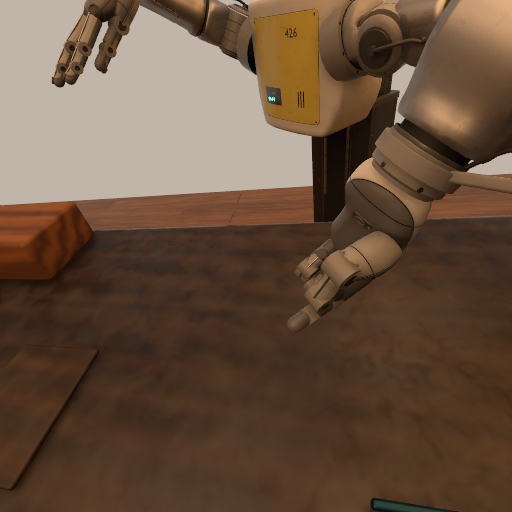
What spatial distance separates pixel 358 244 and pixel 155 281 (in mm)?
387

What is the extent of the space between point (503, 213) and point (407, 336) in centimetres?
190.0

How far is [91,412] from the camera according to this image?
0.346 meters

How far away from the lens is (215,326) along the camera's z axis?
0.415 metres

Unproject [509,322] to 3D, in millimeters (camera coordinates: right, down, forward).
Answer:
(309, 81, 352)

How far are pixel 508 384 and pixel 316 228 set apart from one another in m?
0.347

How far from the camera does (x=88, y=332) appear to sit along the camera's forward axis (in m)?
0.443

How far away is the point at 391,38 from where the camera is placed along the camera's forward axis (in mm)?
474

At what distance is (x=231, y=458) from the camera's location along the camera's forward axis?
28.8cm

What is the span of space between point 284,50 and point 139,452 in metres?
0.774

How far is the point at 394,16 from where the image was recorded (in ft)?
1.509

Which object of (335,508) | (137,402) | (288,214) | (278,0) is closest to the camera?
(335,508)

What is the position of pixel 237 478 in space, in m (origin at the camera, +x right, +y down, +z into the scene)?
(-0.018, 0.212, 0.275)

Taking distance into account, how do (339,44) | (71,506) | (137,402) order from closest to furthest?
(71,506) → (137,402) → (339,44)

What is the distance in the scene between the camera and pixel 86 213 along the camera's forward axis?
8.431 feet

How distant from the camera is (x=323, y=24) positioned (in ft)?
1.817

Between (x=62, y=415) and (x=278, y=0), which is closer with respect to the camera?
(x=62, y=415)

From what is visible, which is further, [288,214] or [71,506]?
[288,214]

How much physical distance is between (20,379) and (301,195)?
6.767 feet

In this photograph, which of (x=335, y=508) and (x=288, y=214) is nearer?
(x=335, y=508)

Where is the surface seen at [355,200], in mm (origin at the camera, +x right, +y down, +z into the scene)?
(81, -45, 234)

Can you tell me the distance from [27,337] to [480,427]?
23.72 inches

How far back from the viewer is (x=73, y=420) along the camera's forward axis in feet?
1.123
